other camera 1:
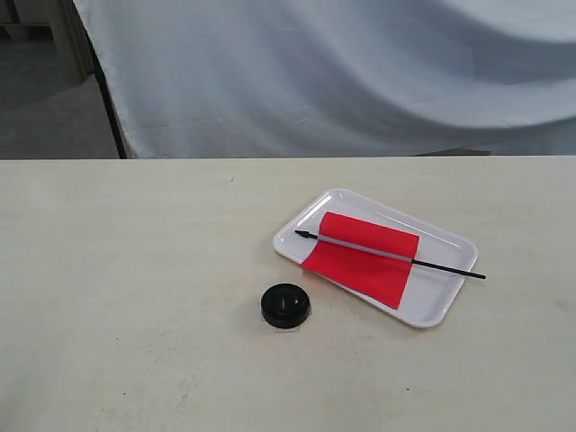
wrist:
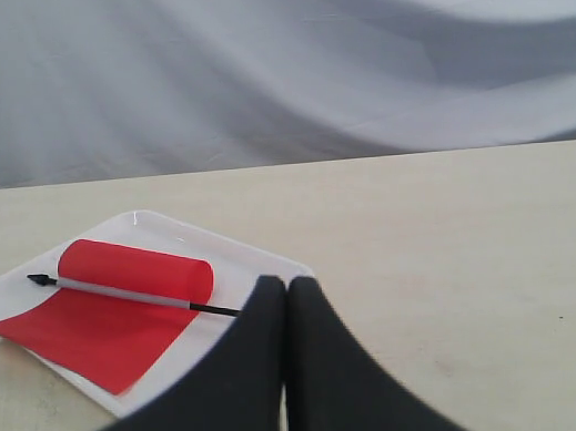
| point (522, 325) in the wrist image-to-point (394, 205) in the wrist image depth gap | 17.3 cm |
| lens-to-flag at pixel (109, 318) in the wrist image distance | 46.0 cm |
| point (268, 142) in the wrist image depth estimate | 126.1 cm |
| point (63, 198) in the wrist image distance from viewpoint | 68.8 cm |
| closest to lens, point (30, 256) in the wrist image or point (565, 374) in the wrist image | point (565, 374) in the wrist image |
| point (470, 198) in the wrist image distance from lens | 59.9 cm |
